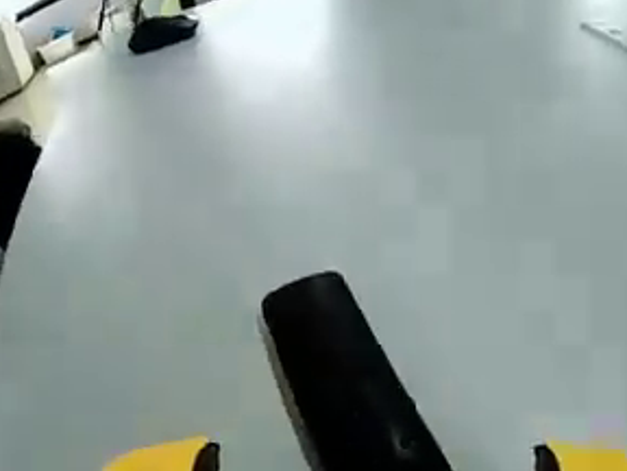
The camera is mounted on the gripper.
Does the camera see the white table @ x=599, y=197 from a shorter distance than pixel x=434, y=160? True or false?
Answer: true
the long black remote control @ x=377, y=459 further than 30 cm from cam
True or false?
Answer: false
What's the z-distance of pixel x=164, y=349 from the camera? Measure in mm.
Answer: 199 mm
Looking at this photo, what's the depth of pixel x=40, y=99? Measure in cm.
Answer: 301.9 cm
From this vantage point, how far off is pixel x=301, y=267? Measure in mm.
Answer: 222 mm
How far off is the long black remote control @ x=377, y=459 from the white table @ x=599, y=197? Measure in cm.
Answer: 18.6 cm
